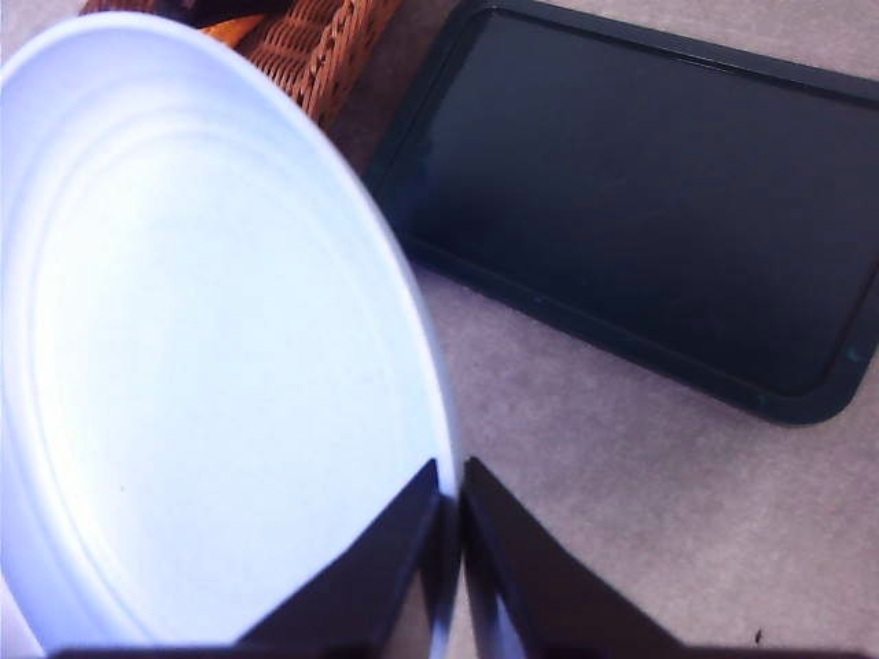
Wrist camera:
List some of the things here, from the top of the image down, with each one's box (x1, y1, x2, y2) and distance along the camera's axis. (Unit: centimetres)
- black tray: [365, 0, 879, 424]; 29.7 cm
- brown wicker basket: [82, 0, 401, 128]; 31.6 cm
- orange object: [202, 15, 265, 48]; 41.1 cm

